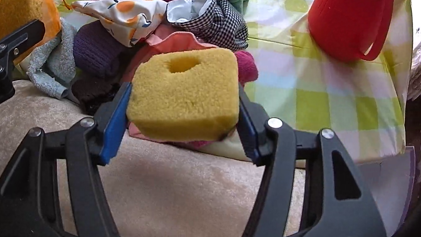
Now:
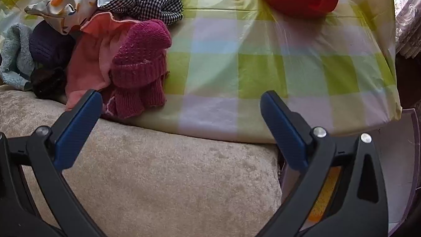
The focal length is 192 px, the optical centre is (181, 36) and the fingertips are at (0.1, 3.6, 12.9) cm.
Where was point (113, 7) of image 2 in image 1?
[190, 27]
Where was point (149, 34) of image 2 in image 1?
[245, 67]
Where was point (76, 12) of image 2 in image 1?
[149, 25]
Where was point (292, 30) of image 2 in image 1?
[335, 71]
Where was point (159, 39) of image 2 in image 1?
[252, 72]
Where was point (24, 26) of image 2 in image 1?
[67, 24]
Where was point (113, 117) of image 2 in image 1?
[183, 144]
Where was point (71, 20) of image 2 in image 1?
[141, 32]
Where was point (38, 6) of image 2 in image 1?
[94, 6]
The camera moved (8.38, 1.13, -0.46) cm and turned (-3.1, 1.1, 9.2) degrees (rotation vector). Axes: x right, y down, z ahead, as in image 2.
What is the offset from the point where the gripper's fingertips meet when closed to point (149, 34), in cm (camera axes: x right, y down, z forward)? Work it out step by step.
Same point in image 1: (245, 67)
Lens distortion: small
With the camera's turn undone = (245, 67) rotated by (3.1, -1.1, -9.2) degrees = (244, 46)
Parallax in x = 244 - 149 = 95 px
Pixels from centre = 244 - 181 = 63 px
Depth = (focal length * move right - pixels from centre * move ahead) / parallax = (192 * 8.38 - 63 * (-0.46)) / 95 = (1608.96 - (-28.98)) / 95 = 1637.94 / 95 = 17.2 cm
Right of the camera = (x - centre x) * depth / focal length = (149 - 181) * 17.2 / 192 = -2.9 cm
Down from the camera = (y - centre y) * depth / focal length = (34 - 36) * 17.2 / 192 = -0.2 cm
Offset = (right, down, depth) - fingertips = (-2.9, -0.2, 17.2) - (0.1, 3.6, 12.9) = (-3.0, -3.8, 4.3) cm
Would closing now pinch that exact spot? no
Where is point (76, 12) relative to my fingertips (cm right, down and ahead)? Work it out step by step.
Same point in image 1: (149, 25)
Lens distortion: too large to triangulate
Estimated depth ≈ 19.8 cm
Right of the camera ≈ -12.3 cm
Down from the camera ≈ -2.7 cm
Offset = (right, down, depth) - fingertips = (-12.3, -2.7, 19.8) - (0.1, 3.6, 12.9) = (-12.4, -6.3, 6.9) cm
Would closing now pinch that exact spot? no
